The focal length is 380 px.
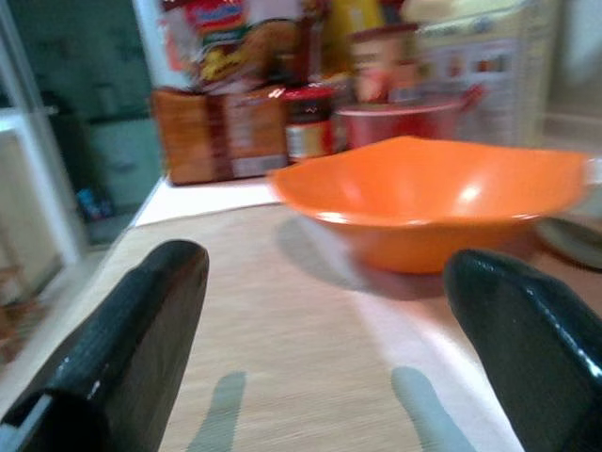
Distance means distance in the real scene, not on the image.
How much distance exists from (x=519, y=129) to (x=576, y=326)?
479 millimetres

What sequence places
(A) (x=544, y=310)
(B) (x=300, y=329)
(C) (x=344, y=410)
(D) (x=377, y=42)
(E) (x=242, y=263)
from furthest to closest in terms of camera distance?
(D) (x=377, y=42), (E) (x=242, y=263), (B) (x=300, y=329), (C) (x=344, y=410), (A) (x=544, y=310)

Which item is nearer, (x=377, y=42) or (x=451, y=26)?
(x=377, y=42)

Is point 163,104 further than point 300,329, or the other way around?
point 163,104

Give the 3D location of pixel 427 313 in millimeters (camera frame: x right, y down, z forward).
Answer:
(69, 47, 210)

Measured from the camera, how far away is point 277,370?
180 millimetres

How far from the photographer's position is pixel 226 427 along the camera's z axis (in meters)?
0.154

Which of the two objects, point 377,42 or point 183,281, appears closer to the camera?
point 183,281

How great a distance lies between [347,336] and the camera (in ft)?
0.652

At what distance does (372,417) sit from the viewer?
15.1 centimetres

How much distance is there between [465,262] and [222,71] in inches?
17.85

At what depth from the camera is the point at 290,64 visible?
1.571ft

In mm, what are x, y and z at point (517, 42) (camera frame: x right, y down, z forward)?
(237, -203, 416)

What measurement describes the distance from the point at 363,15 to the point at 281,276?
15.46 inches

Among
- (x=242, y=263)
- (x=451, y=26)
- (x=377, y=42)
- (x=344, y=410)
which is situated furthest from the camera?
(x=451, y=26)

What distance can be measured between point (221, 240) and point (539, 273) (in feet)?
0.930

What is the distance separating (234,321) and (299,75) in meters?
0.364

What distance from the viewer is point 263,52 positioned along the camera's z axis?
0.467 meters

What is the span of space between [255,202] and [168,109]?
17.8cm

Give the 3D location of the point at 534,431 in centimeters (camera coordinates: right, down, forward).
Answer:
(4.2, 3.7, 6.9)

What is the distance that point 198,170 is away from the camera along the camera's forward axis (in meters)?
0.510

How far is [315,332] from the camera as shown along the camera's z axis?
0.672 ft

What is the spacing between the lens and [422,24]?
47.5cm
